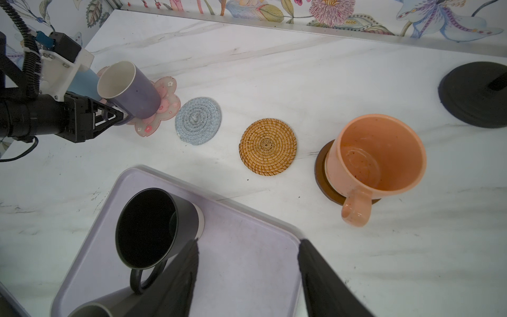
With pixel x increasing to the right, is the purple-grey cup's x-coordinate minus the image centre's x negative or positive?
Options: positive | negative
negative
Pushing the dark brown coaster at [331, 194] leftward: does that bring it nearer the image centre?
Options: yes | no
yes
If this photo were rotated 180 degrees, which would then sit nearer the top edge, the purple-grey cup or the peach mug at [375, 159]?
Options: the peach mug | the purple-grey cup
the peach mug
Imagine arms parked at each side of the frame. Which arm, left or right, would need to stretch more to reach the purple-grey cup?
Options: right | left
right
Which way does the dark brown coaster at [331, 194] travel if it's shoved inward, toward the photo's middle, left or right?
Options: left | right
left
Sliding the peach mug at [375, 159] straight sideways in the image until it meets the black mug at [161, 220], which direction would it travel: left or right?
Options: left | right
left
